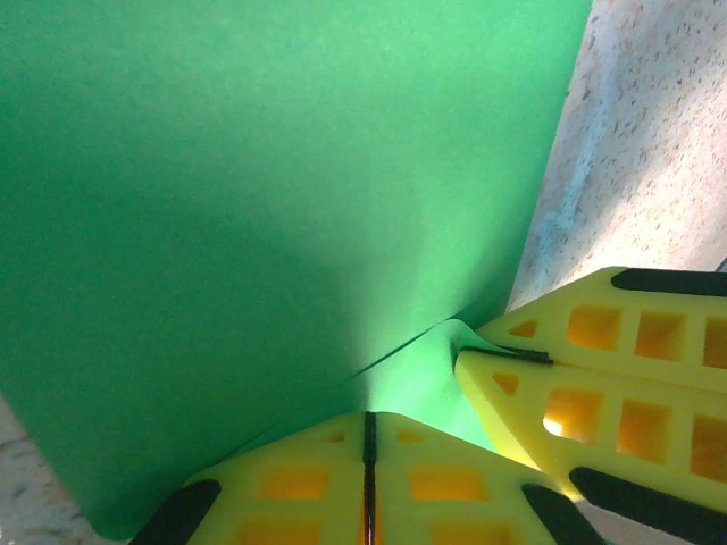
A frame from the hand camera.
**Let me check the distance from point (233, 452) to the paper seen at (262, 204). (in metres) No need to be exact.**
0.04 metres.

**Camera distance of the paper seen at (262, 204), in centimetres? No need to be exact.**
6 centimetres.

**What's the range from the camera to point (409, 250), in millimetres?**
80 millimetres.

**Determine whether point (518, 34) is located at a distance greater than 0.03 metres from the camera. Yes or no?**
Yes.

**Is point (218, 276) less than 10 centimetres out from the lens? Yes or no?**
Yes.

